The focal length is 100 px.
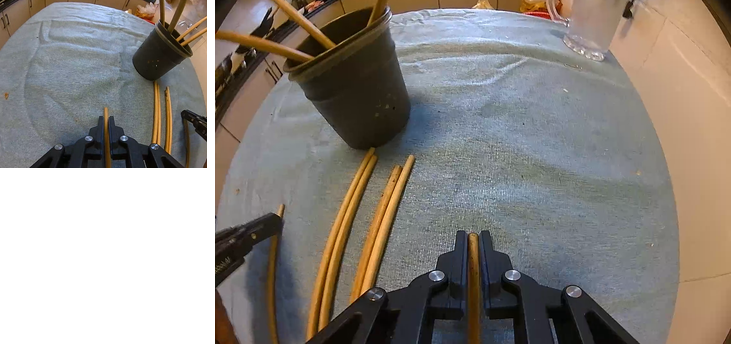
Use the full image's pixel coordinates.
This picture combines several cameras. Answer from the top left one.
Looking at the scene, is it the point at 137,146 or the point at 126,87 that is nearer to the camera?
the point at 137,146

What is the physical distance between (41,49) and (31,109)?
0.382ft

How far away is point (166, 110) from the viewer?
16.0 cm

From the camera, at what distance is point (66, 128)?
4.33 inches

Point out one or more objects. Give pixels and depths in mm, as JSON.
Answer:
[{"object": "dark cup", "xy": [159, 58], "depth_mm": 135}]

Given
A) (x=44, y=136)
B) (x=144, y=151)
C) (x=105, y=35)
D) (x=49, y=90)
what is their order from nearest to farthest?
(x=144, y=151)
(x=44, y=136)
(x=49, y=90)
(x=105, y=35)

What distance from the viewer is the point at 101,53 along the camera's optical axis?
18.4 centimetres

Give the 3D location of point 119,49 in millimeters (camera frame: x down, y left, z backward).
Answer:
(-75, -34, -202)

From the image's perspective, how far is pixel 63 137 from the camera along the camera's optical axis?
10.4cm

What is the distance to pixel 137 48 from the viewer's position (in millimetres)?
223

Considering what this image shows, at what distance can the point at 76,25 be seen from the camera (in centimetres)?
21.5

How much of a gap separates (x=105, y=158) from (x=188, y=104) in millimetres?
257

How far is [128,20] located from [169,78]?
263 millimetres

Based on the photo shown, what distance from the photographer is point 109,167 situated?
9.1cm

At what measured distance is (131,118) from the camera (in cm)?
13.7

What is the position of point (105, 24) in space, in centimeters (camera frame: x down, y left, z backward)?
(-17.0, -0.4, -24.4)

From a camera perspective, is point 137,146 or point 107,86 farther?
point 107,86

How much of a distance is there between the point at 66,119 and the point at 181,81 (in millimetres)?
303
